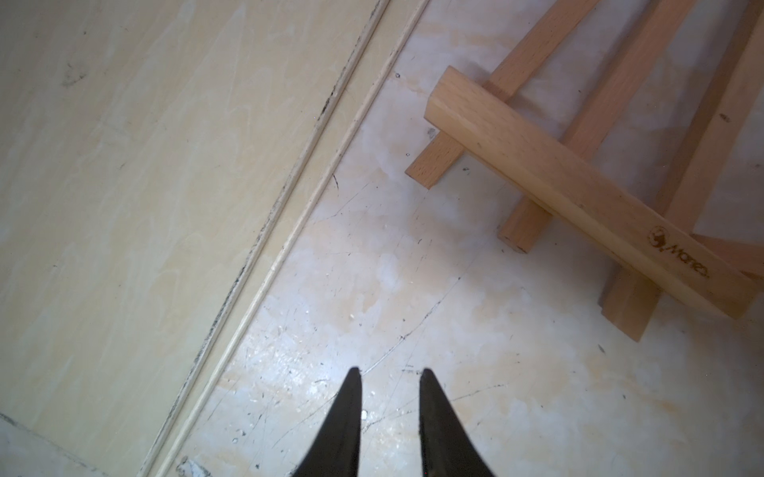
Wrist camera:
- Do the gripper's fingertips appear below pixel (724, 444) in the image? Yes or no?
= No
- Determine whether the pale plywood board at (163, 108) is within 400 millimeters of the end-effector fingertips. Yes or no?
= Yes
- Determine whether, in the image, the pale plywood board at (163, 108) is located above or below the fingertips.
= Above
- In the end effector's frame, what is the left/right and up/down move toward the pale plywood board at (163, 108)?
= Left 147 millimeters; up 79 millimeters
